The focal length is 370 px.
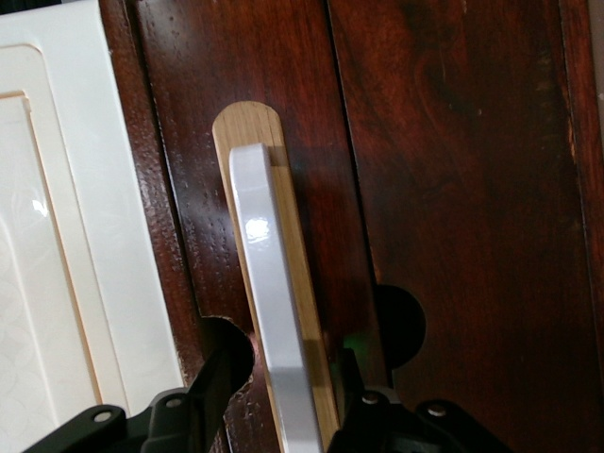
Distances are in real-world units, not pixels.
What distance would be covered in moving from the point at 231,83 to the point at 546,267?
16.1 centimetres

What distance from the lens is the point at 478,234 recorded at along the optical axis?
0.16 metres

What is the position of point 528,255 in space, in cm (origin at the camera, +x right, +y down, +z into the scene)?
(10.0, 1.1, 16.3)

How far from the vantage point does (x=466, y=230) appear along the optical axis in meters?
0.16

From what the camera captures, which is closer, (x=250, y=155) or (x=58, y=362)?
(x=250, y=155)

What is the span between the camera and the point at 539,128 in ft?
0.51

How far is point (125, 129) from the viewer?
0.16 metres

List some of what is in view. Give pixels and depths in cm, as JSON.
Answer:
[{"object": "cream-white cabinet panel", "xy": [57, 209], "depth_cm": 16.3}, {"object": "pale wood strip", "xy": [247, 117], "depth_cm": 15.3}, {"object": "handle", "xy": [269, 312], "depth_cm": 13.3}]

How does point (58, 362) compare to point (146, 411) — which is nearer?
point (146, 411)

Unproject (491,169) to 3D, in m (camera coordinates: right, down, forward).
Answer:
(0.081, -0.027, 0.158)

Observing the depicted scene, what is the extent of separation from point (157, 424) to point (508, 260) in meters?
0.15

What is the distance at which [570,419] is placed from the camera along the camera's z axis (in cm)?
17.4

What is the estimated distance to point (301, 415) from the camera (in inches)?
5.45

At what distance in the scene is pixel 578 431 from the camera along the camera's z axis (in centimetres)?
17.5

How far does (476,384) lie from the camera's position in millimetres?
171

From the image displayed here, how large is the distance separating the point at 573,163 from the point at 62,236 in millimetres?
228

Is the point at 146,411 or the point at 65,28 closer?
the point at 146,411
